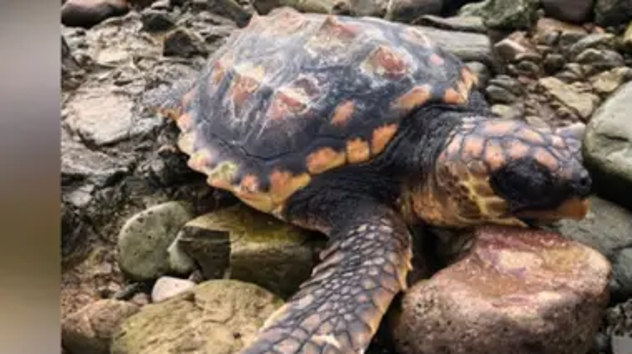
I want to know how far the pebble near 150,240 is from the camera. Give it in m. 0.860 meters
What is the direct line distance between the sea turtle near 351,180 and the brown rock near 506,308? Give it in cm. 17.5 centimeters
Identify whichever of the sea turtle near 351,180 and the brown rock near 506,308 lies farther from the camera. the sea turtle
